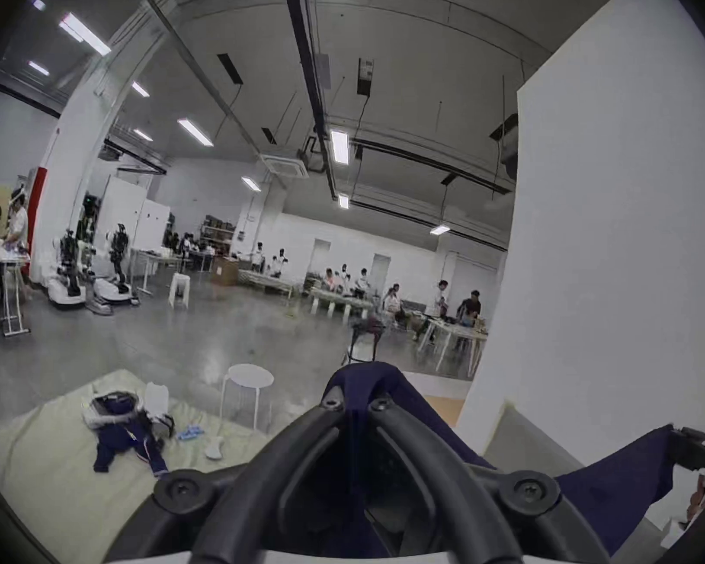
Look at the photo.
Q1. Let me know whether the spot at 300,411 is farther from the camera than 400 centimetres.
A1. no

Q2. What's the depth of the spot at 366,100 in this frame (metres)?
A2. 4.86 metres

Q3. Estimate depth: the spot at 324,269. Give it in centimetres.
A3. 807 centimetres

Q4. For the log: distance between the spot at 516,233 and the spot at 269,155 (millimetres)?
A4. 5256 millimetres

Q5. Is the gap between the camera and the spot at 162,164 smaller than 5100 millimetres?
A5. no

